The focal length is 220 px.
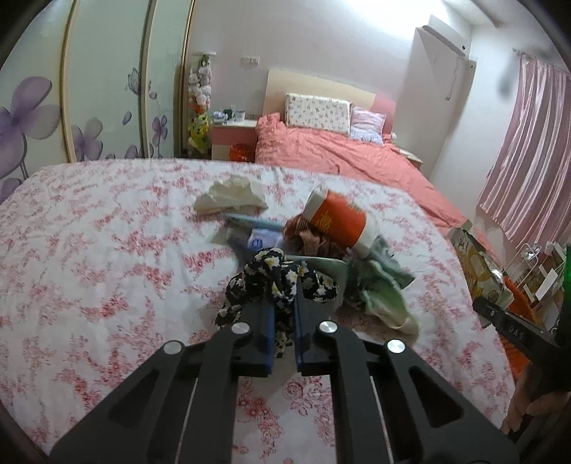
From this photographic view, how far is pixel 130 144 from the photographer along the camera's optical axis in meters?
1.12

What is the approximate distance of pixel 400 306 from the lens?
0.650ft

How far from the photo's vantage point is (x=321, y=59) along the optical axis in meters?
1.74

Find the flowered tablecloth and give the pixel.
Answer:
(89, 250)

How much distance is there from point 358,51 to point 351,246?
256.0 cm

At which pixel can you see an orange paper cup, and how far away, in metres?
(339, 220), 0.226 metres

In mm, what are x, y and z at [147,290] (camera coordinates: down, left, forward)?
(61, 146, 194)

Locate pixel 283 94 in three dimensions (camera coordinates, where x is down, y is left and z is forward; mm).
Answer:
(-1383, 13, 1885)

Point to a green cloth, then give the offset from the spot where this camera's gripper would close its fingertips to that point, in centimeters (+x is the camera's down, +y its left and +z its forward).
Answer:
(382, 293), offset (3.0, -10.4, 8.1)

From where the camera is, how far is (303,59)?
1727 mm

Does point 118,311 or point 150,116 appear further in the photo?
point 150,116

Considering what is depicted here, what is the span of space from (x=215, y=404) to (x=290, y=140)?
164.2cm

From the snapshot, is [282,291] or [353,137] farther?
[353,137]

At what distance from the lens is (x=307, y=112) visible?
1.87 meters

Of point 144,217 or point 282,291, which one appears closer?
point 282,291

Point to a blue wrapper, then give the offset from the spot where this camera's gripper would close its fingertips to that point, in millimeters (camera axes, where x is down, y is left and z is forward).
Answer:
(262, 240), offset (-25, 26, 126)

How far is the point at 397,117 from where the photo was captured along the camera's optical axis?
2189 mm

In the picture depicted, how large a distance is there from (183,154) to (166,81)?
903 mm

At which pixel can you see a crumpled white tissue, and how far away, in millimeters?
[232,196], 309 millimeters

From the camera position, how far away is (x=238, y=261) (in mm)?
252

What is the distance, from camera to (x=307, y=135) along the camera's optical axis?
172.8 centimetres

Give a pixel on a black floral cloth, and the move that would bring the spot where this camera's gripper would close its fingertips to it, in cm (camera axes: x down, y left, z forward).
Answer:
(275, 271), offset (-1.6, 0.4, -2.4)

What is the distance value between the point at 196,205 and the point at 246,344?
260mm
